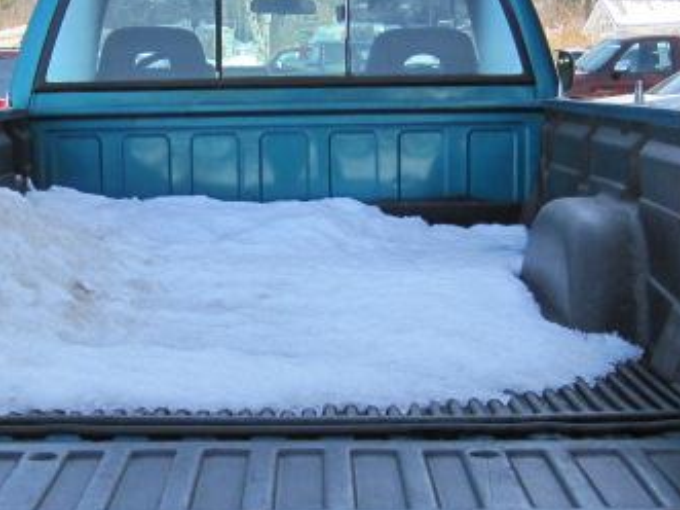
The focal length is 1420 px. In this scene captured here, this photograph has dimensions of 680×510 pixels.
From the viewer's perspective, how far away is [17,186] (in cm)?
480

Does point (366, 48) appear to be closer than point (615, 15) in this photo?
Yes

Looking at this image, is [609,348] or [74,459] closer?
[74,459]

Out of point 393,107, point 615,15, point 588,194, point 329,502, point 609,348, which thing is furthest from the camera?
point 615,15

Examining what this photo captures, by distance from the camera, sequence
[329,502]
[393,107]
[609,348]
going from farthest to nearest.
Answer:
[393,107], [609,348], [329,502]

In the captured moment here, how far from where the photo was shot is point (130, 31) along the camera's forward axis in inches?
213

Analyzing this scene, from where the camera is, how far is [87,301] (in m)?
4.00

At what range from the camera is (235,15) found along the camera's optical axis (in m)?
5.42

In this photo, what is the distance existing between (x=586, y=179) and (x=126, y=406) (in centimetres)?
178

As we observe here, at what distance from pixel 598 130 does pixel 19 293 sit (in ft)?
5.78

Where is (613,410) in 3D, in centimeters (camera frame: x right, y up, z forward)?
(60, -34, 316)

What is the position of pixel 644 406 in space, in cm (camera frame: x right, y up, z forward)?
(68, -34, 319)

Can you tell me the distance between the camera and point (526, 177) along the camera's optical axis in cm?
516

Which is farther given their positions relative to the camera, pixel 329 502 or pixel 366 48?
pixel 366 48

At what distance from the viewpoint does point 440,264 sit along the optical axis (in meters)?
4.62

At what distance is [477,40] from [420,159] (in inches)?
21.7

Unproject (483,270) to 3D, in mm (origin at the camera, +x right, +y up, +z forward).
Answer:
(449, -49, 4475)

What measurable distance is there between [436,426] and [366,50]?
104 inches

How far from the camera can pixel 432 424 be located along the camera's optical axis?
119 inches

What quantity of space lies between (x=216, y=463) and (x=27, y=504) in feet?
1.34

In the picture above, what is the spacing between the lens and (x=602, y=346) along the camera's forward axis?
3.65 meters

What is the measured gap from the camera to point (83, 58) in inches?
210

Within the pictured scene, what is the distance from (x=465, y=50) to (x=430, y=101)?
0.31 m
